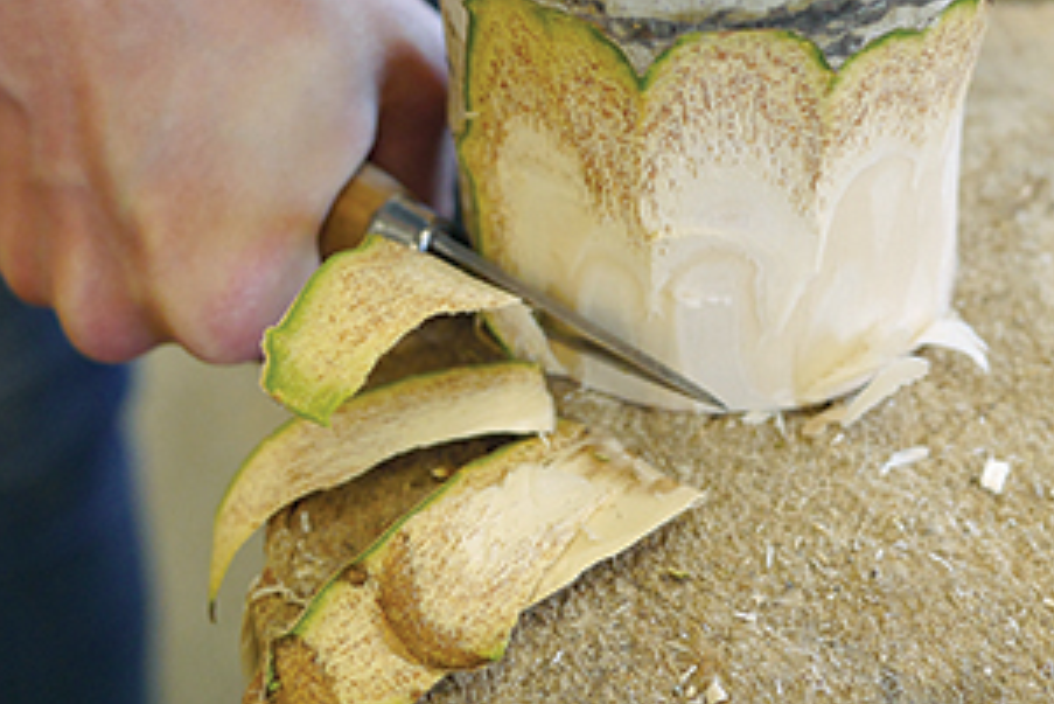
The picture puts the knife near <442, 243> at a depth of 36.0 cm.
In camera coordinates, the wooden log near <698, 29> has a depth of 31.5 cm.
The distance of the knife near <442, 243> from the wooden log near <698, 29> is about 6.9 cm.
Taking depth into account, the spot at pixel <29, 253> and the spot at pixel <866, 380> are 15.1 cm apart.
